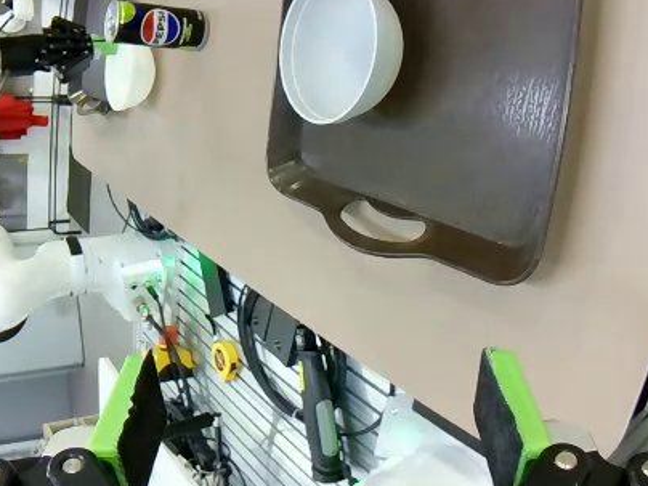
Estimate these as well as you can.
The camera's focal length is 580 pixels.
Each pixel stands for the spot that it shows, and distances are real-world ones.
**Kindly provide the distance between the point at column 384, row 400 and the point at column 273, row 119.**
I'd say 0.369 meters.

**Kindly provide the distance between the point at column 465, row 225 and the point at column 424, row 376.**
I'd say 0.125 meters.

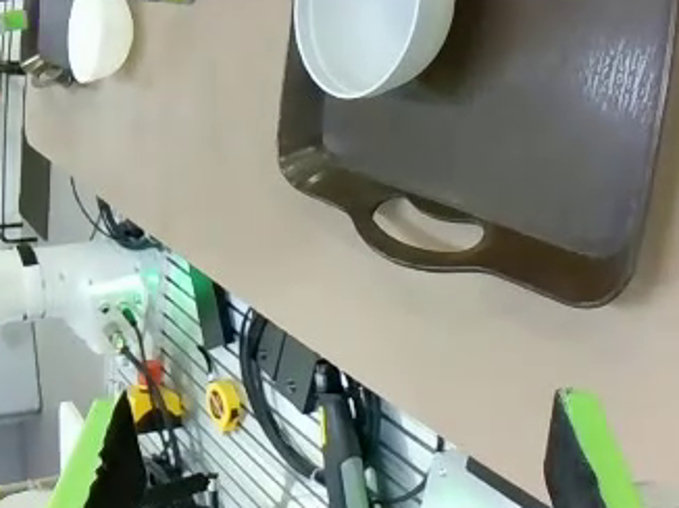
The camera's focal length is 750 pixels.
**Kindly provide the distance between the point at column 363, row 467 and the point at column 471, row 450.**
I'd say 0.305 meters.

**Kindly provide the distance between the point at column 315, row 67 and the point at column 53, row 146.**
I'd say 0.745 meters.

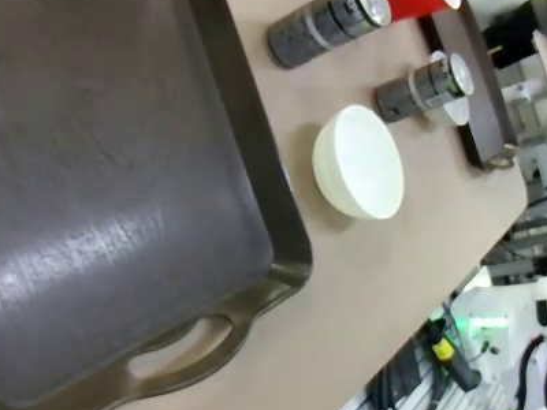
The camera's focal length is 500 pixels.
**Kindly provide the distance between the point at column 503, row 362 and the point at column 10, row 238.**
I'd say 0.993 meters.

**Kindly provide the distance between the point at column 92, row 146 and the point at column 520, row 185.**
I'd say 0.983 meters.

